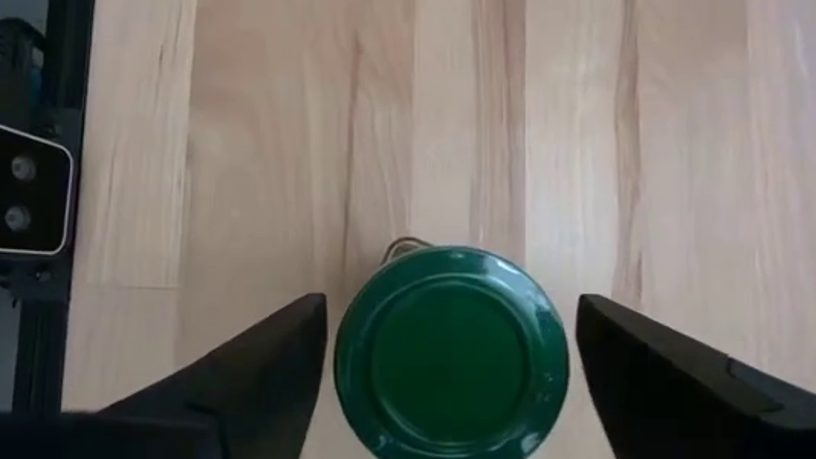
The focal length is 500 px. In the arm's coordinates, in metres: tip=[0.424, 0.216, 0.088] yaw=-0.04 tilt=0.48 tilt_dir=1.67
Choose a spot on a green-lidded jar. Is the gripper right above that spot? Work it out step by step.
Green-lidded jar: at (453, 363)
Where the gripper would land: (454, 309)
Error right in the picture ≈ -0.001 m
Error up in the picture ≈ -0.009 m
Picture right, in the arm's axes = (cos(yaw), sin(yaw)) = (cos(-0.04), sin(-0.04)) = (0.999, -0.040)
Picture up, in the arm's axes = (-sin(yaw), cos(yaw)) = (0.040, 0.999)
Move = error right * picture right + error up * picture up = -0.001 * (0.999, -0.040) + (-0.009) * (0.040, 0.999) = (-0.001, -0.009) m
Target = tip + move = (0.424, 0.216) + (-0.001, -0.009) = (0.423, 0.207) m
Length of the move = sqrt((-0.001)^2 + (-0.009)^2) = 0.009 m
Lined up (within 0.02 m)? 0.009 < 0.02, so yes
